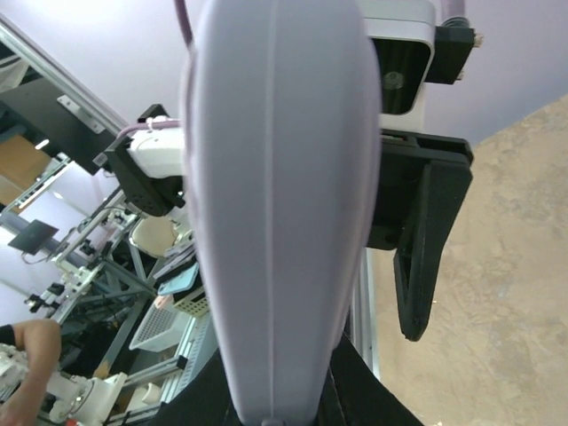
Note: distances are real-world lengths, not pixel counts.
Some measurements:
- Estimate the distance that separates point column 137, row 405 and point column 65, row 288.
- 2.863 m
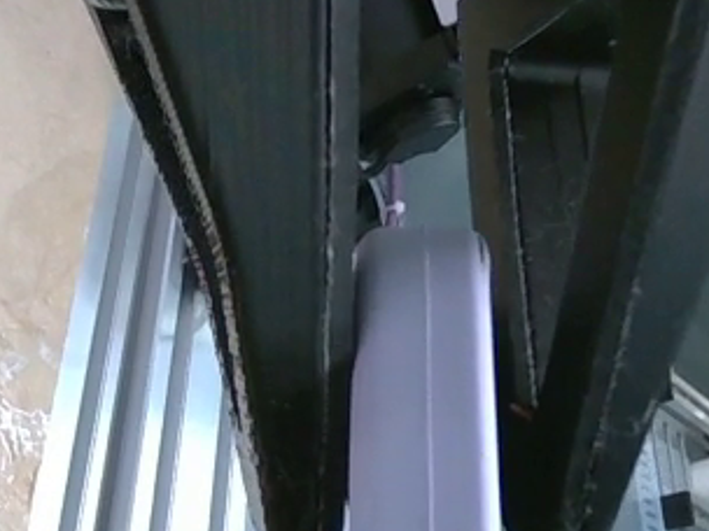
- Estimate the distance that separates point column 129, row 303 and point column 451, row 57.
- 0.171 m
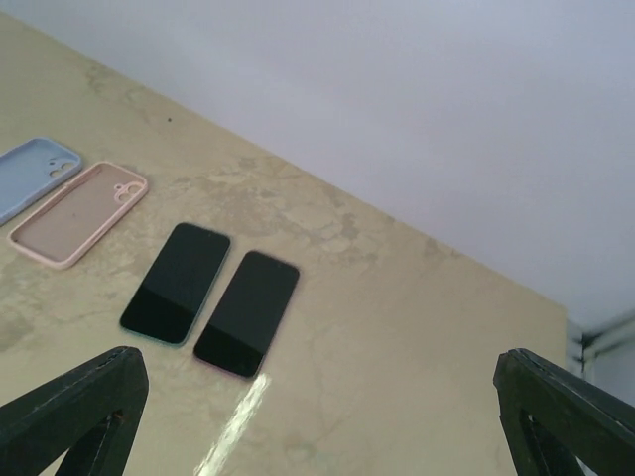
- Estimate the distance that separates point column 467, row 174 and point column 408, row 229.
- 0.124 m
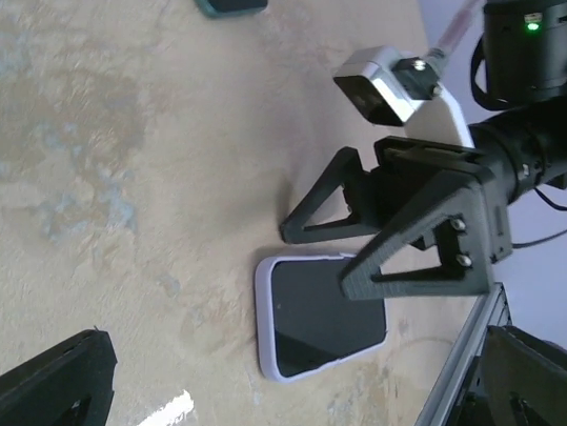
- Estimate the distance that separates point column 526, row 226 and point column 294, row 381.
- 0.590 m
